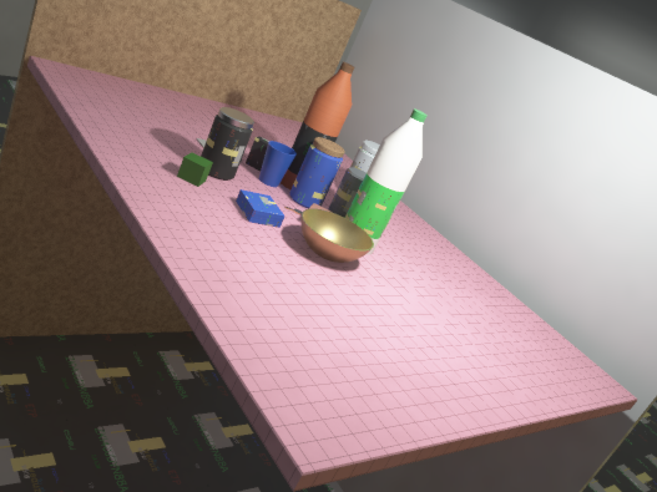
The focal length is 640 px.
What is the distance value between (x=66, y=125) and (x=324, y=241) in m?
0.613

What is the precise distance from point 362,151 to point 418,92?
0.396 meters

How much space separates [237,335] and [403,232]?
0.777 meters

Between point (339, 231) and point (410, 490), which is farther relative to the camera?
point (410, 490)

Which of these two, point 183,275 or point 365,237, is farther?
point 365,237

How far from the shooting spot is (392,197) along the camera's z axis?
131.0 cm

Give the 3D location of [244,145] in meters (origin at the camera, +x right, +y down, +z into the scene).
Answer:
(-0.177, -0.215, 1.374)

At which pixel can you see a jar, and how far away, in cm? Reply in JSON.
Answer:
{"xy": [317, 172], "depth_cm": 142.0}

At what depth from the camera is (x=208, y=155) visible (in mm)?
1367

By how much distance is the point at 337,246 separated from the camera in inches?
47.26

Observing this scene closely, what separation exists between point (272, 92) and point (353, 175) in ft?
2.368

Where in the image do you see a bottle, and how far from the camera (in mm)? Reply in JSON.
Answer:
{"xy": [322, 118], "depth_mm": 1450}

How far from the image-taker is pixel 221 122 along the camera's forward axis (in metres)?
1.338

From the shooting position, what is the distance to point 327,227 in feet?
4.379

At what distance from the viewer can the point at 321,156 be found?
140.7 cm

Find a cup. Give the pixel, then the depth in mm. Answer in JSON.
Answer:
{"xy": [276, 163], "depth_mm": 1454}

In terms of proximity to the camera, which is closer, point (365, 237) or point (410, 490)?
point (365, 237)

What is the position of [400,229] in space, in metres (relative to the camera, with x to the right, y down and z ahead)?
(0.181, -0.041, 1.606)

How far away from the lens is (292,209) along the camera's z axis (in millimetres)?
1406

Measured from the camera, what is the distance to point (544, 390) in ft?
3.799
